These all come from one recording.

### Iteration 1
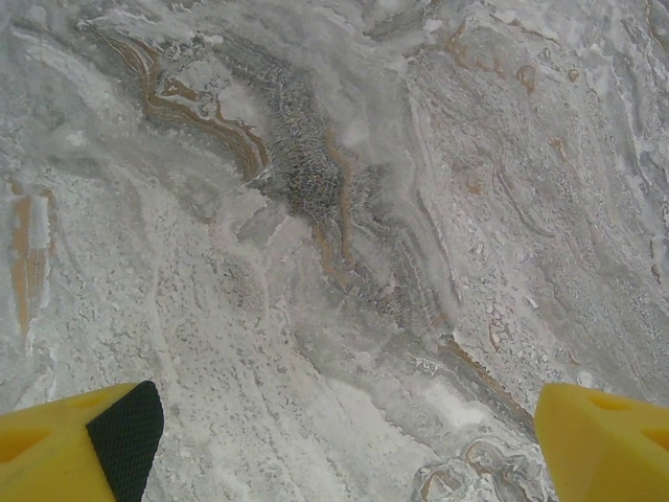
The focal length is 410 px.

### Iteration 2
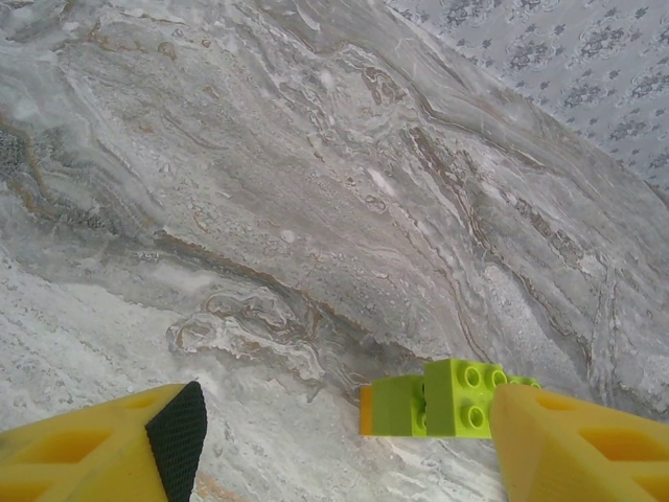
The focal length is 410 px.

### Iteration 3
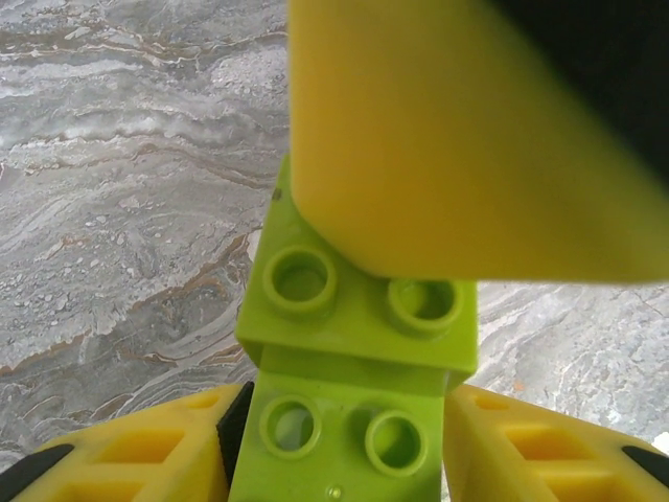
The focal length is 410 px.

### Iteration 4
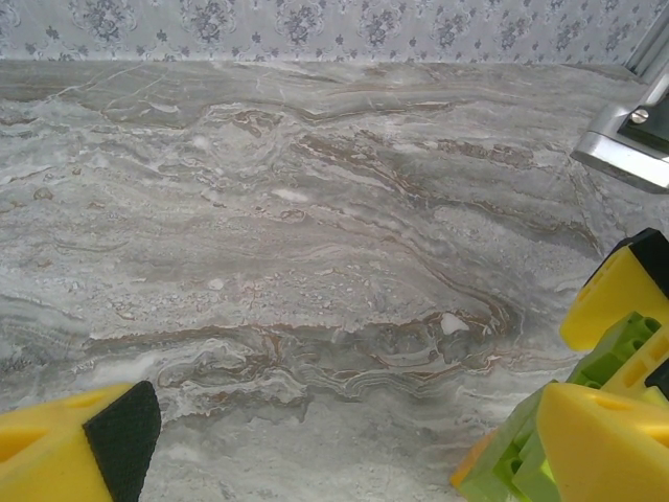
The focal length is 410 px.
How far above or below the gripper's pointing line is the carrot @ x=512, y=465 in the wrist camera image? 6.7 cm down
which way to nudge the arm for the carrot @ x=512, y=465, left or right Right
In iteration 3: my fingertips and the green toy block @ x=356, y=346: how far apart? About 4.1 cm
